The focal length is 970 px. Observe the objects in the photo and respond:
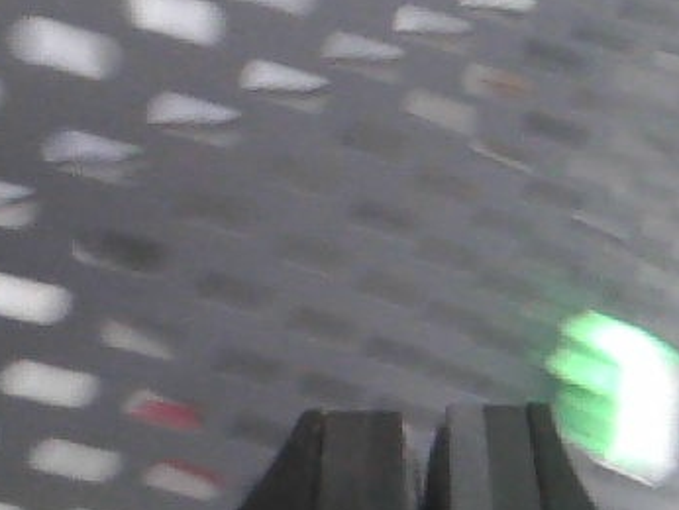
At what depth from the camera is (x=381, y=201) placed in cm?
17.9

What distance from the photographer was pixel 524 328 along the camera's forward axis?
0.216 meters

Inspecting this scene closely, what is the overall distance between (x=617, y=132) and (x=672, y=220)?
3.7cm

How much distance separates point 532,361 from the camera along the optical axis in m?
0.222

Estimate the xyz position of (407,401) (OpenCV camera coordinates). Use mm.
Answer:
(14, 30, 201)

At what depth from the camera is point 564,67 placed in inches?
7.68

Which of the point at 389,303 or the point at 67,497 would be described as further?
the point at 389,303

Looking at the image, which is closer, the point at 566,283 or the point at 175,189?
the point at 175,189

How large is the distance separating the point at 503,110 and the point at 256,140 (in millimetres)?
56

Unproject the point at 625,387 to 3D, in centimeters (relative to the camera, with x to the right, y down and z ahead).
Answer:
(7.2, 3.4, 24.2)

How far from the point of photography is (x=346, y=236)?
6.96 inches

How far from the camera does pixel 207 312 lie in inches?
6.48

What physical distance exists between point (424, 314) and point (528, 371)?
0.040 m

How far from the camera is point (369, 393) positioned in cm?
19.4

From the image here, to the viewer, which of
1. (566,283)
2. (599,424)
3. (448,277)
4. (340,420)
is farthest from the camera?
(599,424)

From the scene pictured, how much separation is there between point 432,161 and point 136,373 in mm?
66

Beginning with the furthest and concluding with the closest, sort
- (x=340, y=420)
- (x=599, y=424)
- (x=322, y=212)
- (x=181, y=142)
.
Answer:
(x=599, y=424) → (x=322, y=212) → (x=181, y=142) → (x=340, y=420)

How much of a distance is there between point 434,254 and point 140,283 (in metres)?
0.062

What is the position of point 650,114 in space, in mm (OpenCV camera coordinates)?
(71, -32, 217)

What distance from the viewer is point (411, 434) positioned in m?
0.207

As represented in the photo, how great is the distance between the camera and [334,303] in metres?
0.181

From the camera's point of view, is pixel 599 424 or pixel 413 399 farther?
pixel 599 424

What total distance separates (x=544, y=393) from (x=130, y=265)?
115 mm
